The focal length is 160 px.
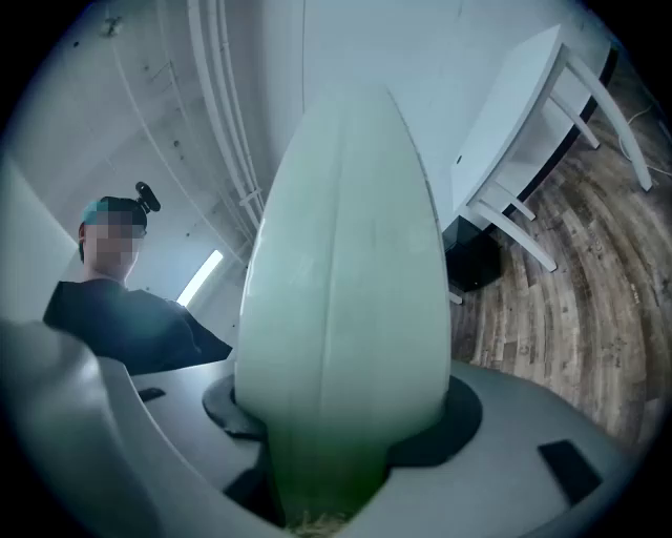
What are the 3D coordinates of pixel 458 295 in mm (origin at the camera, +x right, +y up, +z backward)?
(1242, -298, -1390)

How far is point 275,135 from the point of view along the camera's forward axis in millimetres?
1441

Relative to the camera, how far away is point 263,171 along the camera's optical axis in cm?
202.3

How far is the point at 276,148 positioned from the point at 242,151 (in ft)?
1.441

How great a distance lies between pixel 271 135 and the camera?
1.458 metres

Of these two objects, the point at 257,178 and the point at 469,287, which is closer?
the point at 469,287

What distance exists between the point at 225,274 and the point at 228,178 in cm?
165.9

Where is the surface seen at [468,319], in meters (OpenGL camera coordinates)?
(1.129, -0.457, -1.099)

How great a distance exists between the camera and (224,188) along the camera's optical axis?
6.142 ft

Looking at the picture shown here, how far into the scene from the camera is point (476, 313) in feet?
3.420

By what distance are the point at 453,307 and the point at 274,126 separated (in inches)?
107.97

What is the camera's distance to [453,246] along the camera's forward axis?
1.011m

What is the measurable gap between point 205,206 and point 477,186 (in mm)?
2987

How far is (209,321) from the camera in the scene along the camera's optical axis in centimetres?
234.5

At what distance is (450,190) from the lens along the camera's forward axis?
1170 millimetres

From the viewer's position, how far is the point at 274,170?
1911 mm

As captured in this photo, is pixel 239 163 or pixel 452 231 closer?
pixel 452 231

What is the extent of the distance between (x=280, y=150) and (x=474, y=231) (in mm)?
2214

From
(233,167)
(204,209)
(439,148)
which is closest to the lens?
(439,148)

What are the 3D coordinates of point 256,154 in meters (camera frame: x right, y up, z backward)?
(-1.114, 1.546, -1.786)

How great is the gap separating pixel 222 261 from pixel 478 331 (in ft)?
11.548

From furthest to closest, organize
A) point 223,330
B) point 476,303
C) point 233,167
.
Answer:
point 223,330 → point 233,167 → point 476,303

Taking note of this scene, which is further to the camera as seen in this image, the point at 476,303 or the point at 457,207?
the point at 476,303
